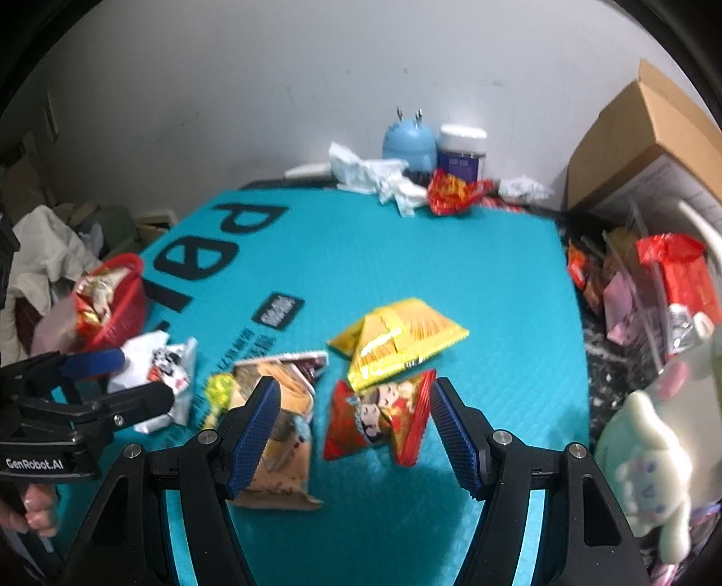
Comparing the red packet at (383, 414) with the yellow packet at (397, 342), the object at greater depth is the yellow packet.
